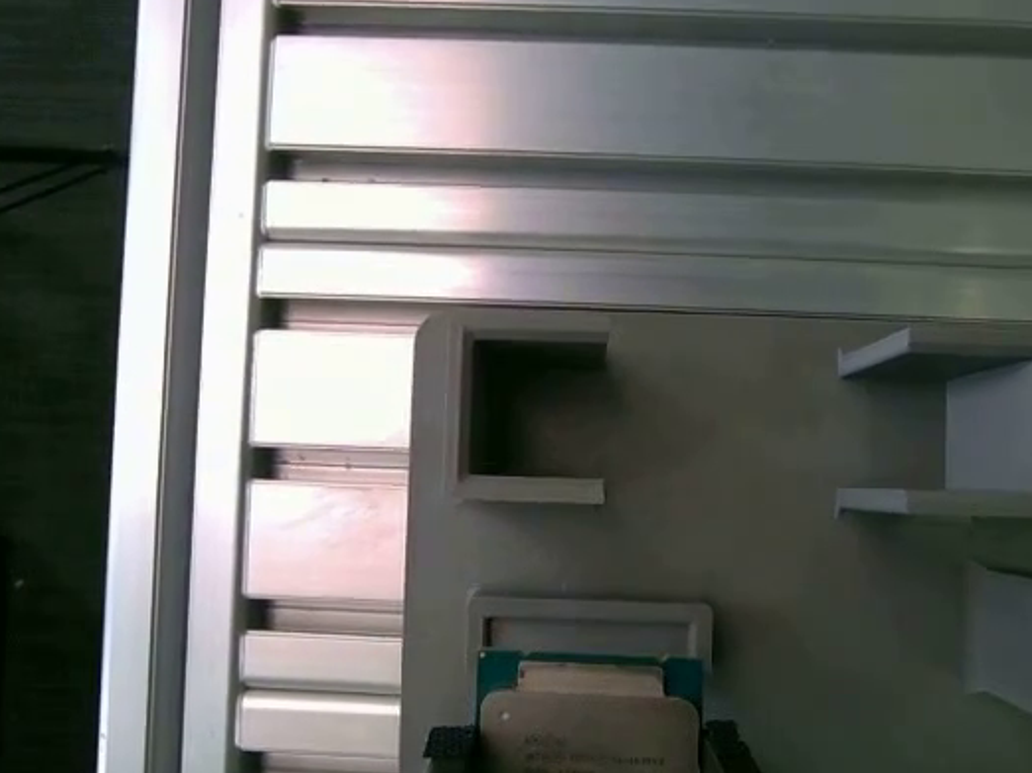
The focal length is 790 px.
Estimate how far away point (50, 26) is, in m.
1.100
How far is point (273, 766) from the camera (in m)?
0.207
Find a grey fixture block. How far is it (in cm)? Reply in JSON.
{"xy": [1003, 390], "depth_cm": 17.1}
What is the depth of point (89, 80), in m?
1.095
